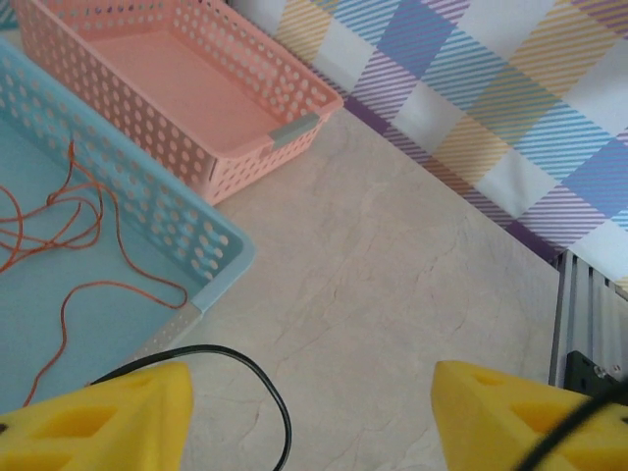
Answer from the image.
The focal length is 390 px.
the surface at 437,127 camera range (cm)	62
measured depth of the surface at 602,109 (cm)	50
spatial distance the surface at 602,109 to the surface at 38,319 (cm)	66
camera depth of the surface at 540,80 (cm)	52
lens-to-surface at 38,319 distance (cm)	26
estimated 3D distance, the surface at 203,414 to the surface at 437,127 (cm)	55
